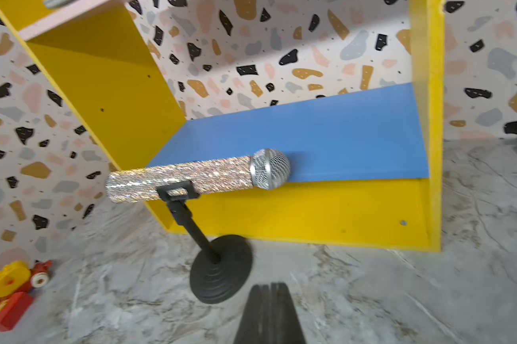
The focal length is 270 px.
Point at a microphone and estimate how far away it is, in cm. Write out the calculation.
Location: (261, 171)
Edges: (107, 193), (289, 165)
Apparent span = √((289 − 107)² + (193 − 165)²) = 184 px
Real span ≈ 23.4 cm
Distance from the camera = focal length × real span ÷ apparent span = 270 × 23.4 ÷ 184 = 34.3 cm
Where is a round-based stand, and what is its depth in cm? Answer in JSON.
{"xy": [216, 280], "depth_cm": 42.7}
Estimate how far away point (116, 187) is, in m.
0.34
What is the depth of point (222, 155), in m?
0.47
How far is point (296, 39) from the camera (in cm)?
53.9
